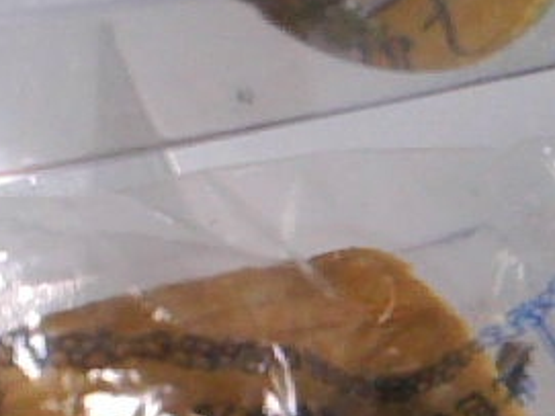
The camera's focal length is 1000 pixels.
Q1. What's the range from the camera to the spot at pixel column 455, row 109?
A1. 437 millimetres

Q2. What's the range from the camera to the spot at pixel column 410, row 384?
A2. 134 millimetres

Q3. What's the range from the camera to the spot at pixel column 248, row 70?
A3. 169 millimetres

